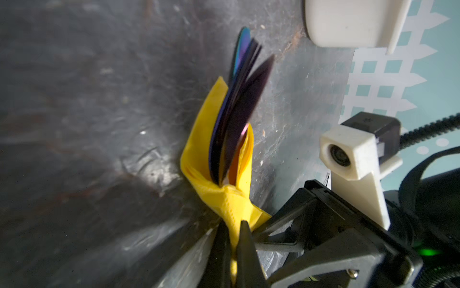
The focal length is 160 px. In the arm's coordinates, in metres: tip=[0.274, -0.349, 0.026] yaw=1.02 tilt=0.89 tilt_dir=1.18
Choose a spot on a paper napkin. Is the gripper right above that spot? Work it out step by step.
Paper napkin: at (224, 199)
Spot straight below the gripper: (214, 219)
Error right in the image ≈ -0.007 m (as if seen from straight overhead; perspective puts the point's pixel right of the landing spot)
Error up in the image ≈ 0.027 m
Image right, in the arm's axes = (cos(yaw), sin(yaw)) = (cos(1.02), sin(1.02)) = (0.523, 0.852)
Image up, in the arm's axes = (-sin(yaw), cos(yaw)) = (-0.852, 0.523)
Move = error right · image right + error up · image up = -0.007 · (0.523, 0.852) + 0.027 · (-0.852, 0.523) = (-0.027, 0.008) m
New position = tip + move = (0.274, -0.349) + (-0.027, 0.008) = (0.247, -0.341) m
Distance to move = √((-0.027)² + 0.008²) = 0.028 m
Lined up (within 0.02 m)? 0.028 ≥ 0.02, so no
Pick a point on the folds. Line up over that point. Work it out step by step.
Folds: at (203, 132)
Spot straight below the gripper: (214, 219)
Error right in the image ≈ -0.006 m
Error up in the image ≈ 0.056 m
Image right, in the arm's axes = (cos(yaw), sin(yaw)) = (cos(1.02), sin(1.02)) = (0.523, 0.852)
Image up, in the arm's axes = (-sin(yaw), cos(yaw)) = (-0.852, 0.523)
Move = error right · image right + error up · image up = -0.006 · (0.523, 0.852) + 0.056 · (-0.852, 0.523) = (-0.051, 0.024) m
New position = tip + move = (0.274, -0.349) + (-0.051, 0.024) = (0.223, -0.325) m
Distance to move = √((-0.051)² + 0.024²) = 0.056 m
Lined up before moving (within 0.02 m)? 0.056 ≥ 0.02, so no
